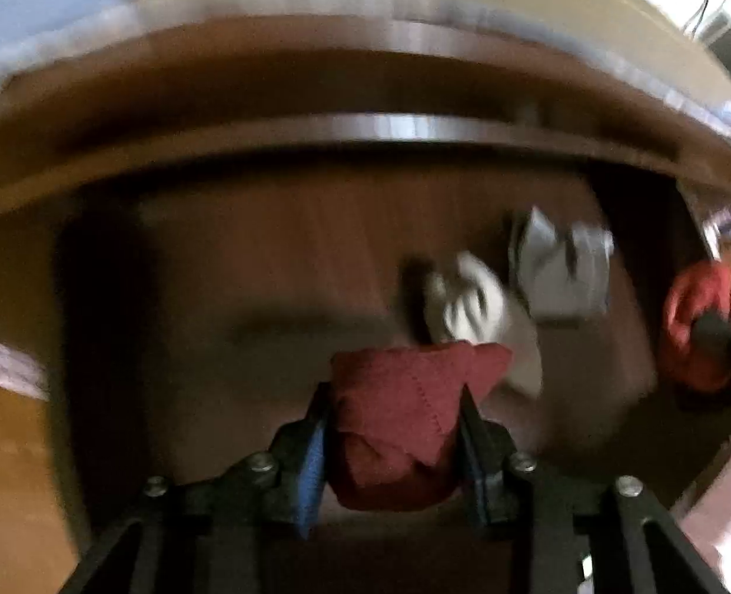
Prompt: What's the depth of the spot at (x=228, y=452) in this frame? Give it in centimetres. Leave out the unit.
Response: 16.6

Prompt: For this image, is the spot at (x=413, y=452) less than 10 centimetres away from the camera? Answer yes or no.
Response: Yes

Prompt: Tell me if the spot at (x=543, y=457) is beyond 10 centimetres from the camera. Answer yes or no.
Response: Yes

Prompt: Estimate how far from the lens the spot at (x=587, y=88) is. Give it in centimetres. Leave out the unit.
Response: 10.6

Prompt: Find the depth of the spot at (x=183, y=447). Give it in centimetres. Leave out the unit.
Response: 16.1

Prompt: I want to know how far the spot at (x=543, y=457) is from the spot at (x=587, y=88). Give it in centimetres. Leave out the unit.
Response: 21.2

